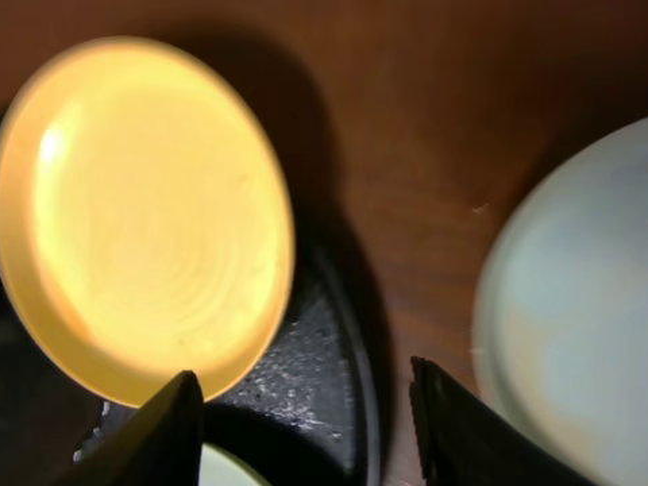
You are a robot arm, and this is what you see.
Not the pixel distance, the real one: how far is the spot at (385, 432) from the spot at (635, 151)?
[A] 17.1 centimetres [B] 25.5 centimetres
[A]
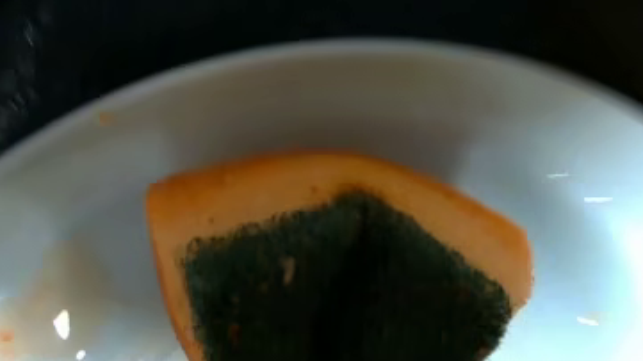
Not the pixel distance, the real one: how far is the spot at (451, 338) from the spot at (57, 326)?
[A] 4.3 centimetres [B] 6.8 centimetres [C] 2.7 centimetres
[B]
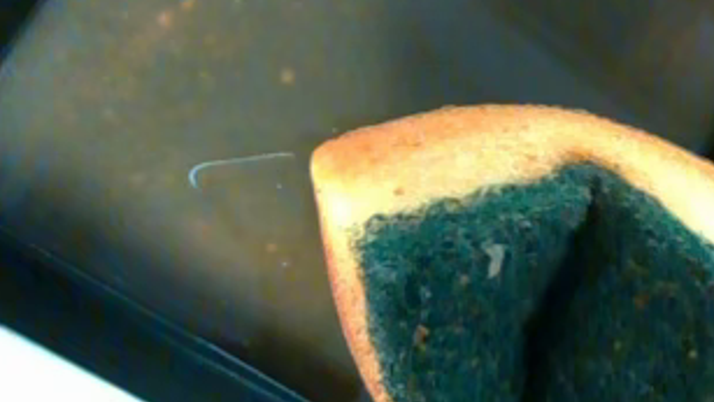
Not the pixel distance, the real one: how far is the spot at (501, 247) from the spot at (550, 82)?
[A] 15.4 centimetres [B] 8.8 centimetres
[A]
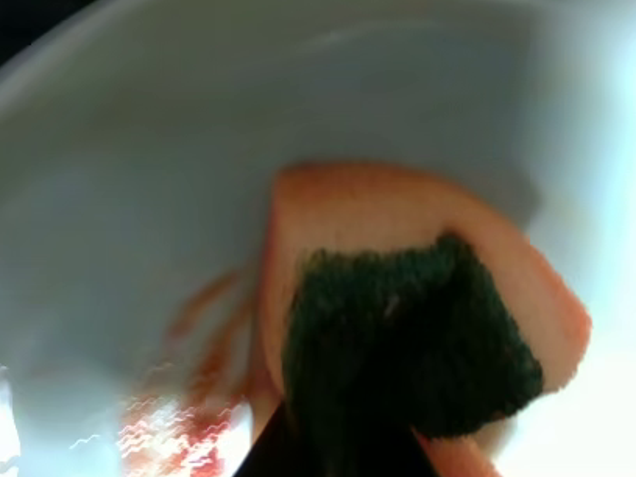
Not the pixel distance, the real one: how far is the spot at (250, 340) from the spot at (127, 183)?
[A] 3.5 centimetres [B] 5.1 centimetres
[A]
